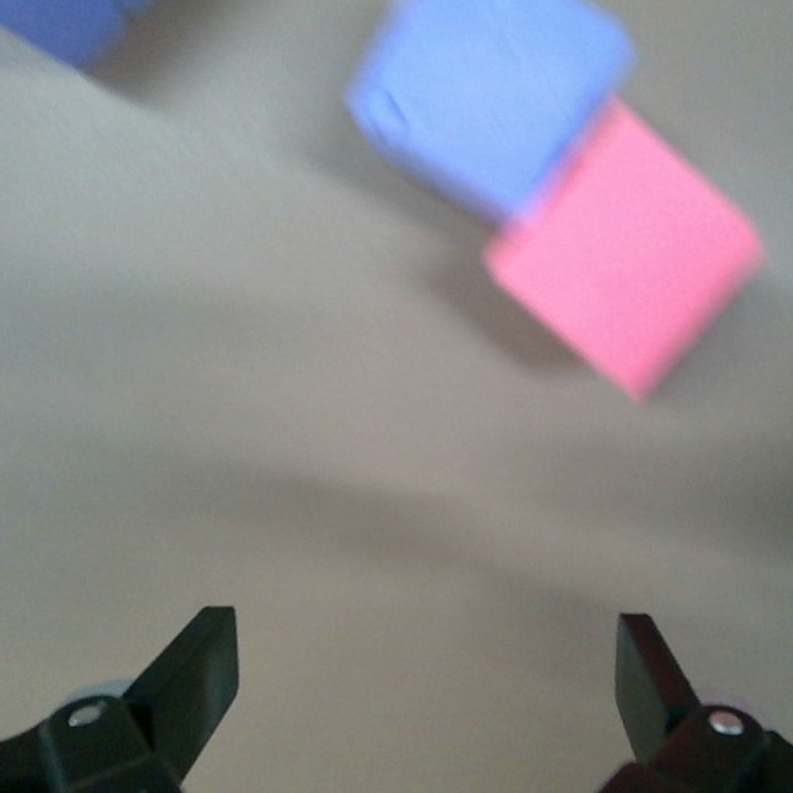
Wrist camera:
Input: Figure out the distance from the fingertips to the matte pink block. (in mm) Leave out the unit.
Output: 126
